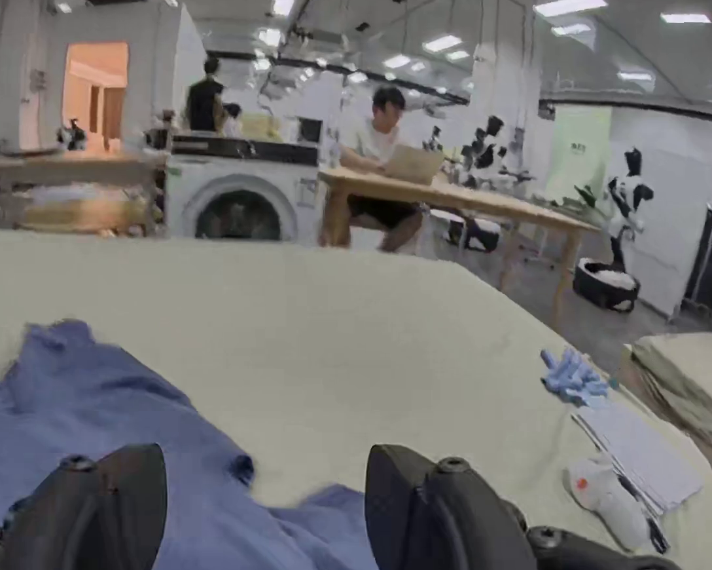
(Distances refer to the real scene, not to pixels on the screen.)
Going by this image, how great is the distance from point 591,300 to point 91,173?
404.0 cm

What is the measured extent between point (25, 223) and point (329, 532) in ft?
5.814

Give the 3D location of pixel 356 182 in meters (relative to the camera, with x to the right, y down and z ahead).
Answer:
(0.013, -0.404, 1.451)

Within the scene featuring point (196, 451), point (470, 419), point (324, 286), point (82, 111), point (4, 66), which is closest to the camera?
point (196, 451)

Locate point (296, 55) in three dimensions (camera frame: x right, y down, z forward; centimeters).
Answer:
(-107.6, -515.3, 729.0)

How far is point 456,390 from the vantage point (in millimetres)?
484

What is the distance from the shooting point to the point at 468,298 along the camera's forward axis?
0.853 m

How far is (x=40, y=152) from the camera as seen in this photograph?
1200mm

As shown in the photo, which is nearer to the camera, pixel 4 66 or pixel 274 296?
pixel 274 296

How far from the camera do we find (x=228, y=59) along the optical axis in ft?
22.064

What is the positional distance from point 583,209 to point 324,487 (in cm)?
483.1

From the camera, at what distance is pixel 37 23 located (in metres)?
3.238

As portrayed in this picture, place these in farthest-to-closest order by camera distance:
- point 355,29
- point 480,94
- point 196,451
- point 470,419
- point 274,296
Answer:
point 355,29 → point 480,94 → point 274,296 → point 470,419 → point 196,451

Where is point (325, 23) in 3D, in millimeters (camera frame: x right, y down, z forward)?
(-366, -5972, 7209)

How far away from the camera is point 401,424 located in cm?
39.7

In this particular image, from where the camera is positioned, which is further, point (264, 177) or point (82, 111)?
point (82, 111)

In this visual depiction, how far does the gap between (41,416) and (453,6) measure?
8640 mm

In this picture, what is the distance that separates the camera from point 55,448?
0.223 metres

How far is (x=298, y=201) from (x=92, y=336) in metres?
1.106

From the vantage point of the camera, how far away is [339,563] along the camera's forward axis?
21.5 cm

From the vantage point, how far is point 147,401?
31.1cm

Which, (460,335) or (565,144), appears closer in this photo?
(460,335)

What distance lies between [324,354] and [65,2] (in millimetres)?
7178
